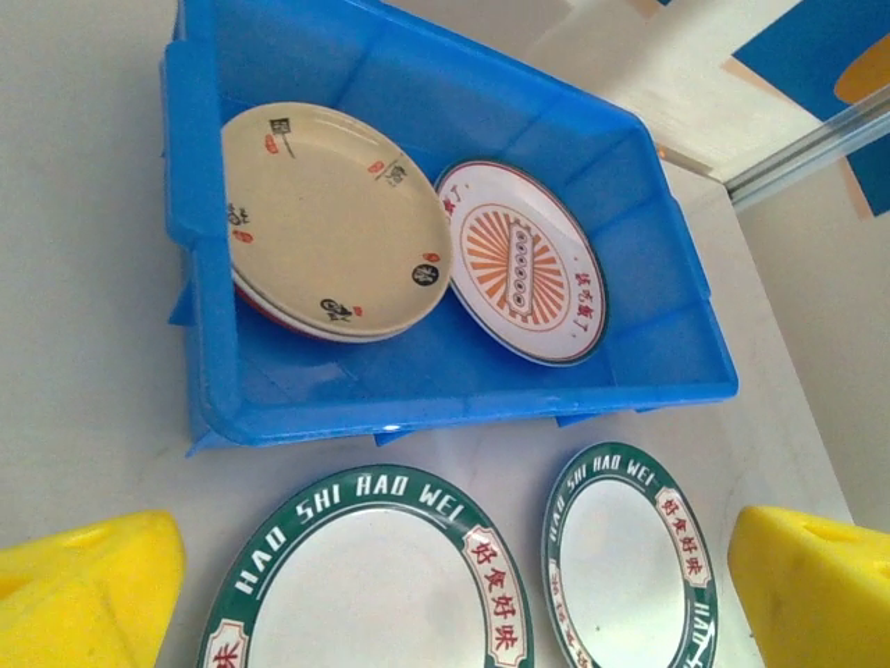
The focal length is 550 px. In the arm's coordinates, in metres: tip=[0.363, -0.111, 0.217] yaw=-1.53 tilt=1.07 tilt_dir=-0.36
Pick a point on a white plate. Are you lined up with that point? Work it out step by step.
White plate: pixel (381, 567)
Going straight down, the gripper lands at: (191, 591)
Offset right in the image: about 0.091 m
Offset up in the image: about 0.014 m
Image right, in the arm's axes = (cos(yaw), sin(yaw)) = (cos(-1.53), sin(-1.53)) = (0.041, -0.999)
Image up, in the arm's axes = (-sin(yaw), cos(yaw)) = (0.999, 0.041)
Move = offset right * image right + offset up * image up = 0.091 * (0.041, -0.999) + 0.014 * (0.999, 0.041) = (0.018, -0.090) m
Goal = tip + move = (0.363, -0.111) + (0.018, -0.090) = (0.381, -0.201) m
Distance to move = sqrt(0.018^2 + (-0.090)^2) = 0.092 m
Lined up (within 0.02 m)? 0.092 >= 0.02, so no
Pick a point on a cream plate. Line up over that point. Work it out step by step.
Cream plate: pixel (338, 223)
Going straight down, the gripper lands at: (191, 591)
Offset right in the image: about 0.037 m
Offset up in the image: about 0.201 m
Image right, in the arm's axes = (cos(yaw), sin(yaw)) = (cos(-1.53), sin(-1.53)) = (0.041, -0.999)
Image up, in the arm's axes = (-sin(yaw), cos(yaw)) = (0.999, 0.041)
Move = offset right * image right + offset up * image up = 0.037 * (0.041, -0.999) + 0.201 * (0.999, 0.041) = (0.202, -0.029) m
Goal = tip + move = (0.363, -0.111) + (0.202, -0.029) = (0.565, -0.140) m
Distance to move = sqrt(0.202^2 + (-0.029)^2) = 0.204 m
Lined up before moving (within 0.02 m)? 0.204 >= 0.02, so no
